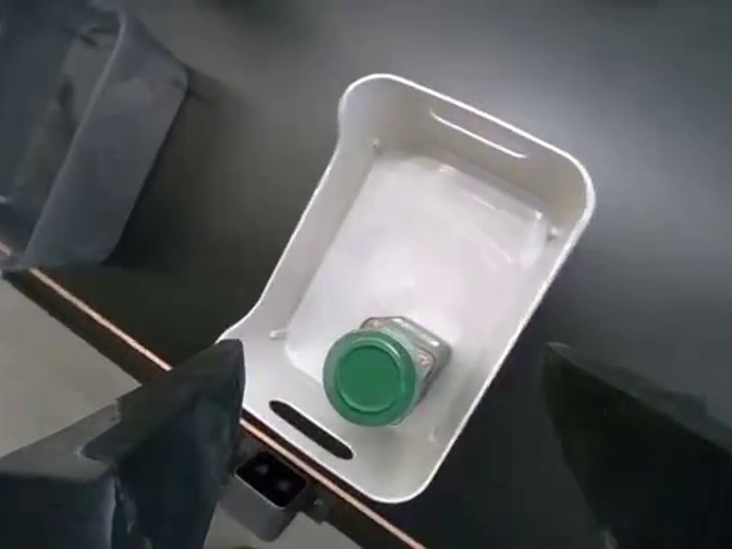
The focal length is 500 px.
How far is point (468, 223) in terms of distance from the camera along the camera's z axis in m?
0.322

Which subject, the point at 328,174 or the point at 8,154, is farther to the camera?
the point at 8,154

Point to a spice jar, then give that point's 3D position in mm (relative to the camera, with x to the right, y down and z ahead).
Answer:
(374, 374), at (4, 45, 222)

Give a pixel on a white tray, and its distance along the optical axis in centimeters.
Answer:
[548, 168], 25.8 centimeters

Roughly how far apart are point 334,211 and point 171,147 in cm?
15.9

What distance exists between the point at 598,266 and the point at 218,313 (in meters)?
0.263

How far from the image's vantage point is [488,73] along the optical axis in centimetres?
32.4

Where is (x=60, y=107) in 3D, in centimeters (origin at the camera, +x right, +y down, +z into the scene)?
(-26.1, -14.2, 41.3)

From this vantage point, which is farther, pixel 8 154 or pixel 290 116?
pixel 8 154

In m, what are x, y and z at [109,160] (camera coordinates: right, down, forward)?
(-0.184, -0.081, 0.348)

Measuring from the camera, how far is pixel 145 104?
353 millimetres

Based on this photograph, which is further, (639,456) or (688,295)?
(688,295)

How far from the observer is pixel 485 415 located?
12.60 inches

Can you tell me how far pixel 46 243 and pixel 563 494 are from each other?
0.377 metres

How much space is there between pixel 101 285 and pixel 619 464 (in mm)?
412

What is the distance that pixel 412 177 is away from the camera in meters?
0.329

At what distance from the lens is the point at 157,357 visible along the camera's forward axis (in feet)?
1.261

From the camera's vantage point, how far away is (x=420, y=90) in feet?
0.834

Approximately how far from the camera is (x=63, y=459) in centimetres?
5.6
